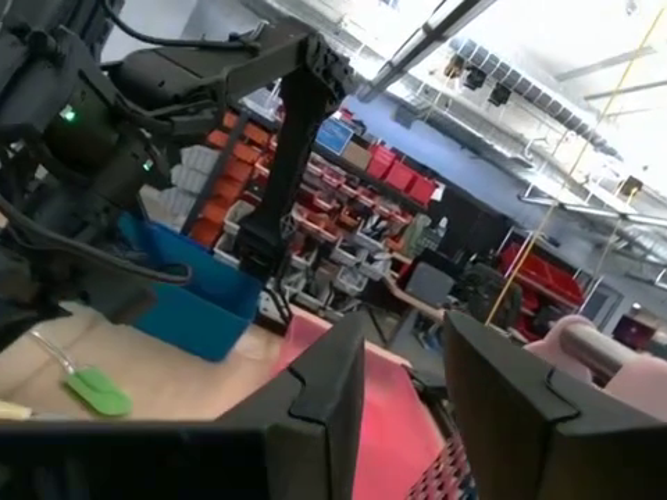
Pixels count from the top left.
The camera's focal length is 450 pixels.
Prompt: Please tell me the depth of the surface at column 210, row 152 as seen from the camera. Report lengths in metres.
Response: 2.44 metres

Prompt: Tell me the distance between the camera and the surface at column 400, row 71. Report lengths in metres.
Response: 3.87 metres

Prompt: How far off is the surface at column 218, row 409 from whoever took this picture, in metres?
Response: 0.46 metres

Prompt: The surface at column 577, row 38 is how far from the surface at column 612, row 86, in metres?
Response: 0.59 metres

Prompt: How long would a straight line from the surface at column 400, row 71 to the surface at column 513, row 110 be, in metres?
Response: 1.08 metres

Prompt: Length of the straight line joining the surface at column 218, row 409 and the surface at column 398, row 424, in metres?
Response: 0.25 metres

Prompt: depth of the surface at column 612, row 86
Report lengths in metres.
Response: 3.21 metres

